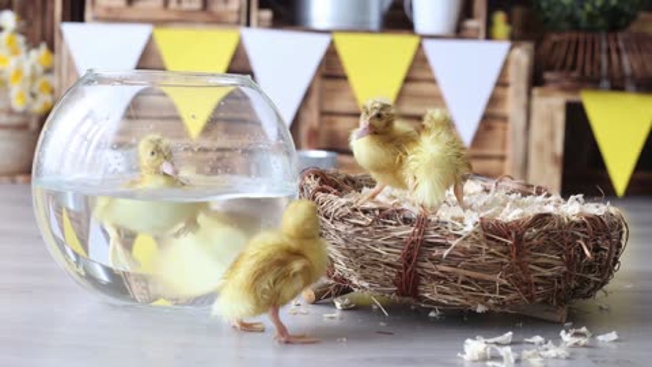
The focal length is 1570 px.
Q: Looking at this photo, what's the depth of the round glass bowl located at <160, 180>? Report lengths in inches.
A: 62.7 inches
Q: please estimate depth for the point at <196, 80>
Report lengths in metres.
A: 1.604 metres
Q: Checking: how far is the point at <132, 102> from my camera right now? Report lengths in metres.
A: 1.621 metres
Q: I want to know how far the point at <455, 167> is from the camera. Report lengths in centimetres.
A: 164.3 centimetres
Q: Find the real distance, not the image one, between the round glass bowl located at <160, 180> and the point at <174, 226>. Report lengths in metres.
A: 0.076 metres
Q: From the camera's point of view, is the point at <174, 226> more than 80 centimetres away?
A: yes
